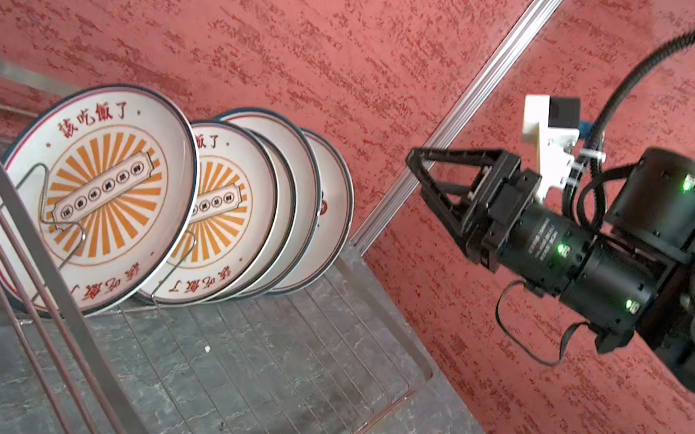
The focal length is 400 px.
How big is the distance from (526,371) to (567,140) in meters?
0.526

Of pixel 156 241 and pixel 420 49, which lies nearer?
pixel 156 241

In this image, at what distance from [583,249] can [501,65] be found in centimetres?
67.6

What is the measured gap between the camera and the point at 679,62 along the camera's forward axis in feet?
2.089

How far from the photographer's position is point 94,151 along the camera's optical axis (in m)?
0.377

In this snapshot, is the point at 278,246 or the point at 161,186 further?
the point at 278,246

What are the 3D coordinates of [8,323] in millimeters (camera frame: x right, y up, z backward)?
(-249, -77, -342)

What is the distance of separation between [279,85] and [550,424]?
0.705m

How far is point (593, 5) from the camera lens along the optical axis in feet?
2.491

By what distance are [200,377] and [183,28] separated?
38.8 centimetres

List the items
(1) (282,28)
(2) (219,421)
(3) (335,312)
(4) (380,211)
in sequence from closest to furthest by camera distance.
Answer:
(2) (219,421) → (1) (282,28) → (3) (335,312) → (4) (380,211)

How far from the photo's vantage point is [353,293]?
0.738m

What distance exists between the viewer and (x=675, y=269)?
24.6 cm

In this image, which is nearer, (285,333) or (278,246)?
(278,246)

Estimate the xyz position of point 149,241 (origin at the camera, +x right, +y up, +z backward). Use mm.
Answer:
(-144, -19, -329)

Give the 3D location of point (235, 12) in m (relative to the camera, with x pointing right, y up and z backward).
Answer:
(-0.134, 0.239, -0.561)

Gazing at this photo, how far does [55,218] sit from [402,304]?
0.667 m

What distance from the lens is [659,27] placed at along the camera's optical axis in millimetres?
671

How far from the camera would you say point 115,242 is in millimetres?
340

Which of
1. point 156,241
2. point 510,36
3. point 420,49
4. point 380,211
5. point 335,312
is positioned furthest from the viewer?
point 380,211

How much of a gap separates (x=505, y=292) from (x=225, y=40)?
60.2 cm

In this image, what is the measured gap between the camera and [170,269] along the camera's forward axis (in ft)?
1.361

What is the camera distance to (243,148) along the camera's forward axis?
0.439 metres
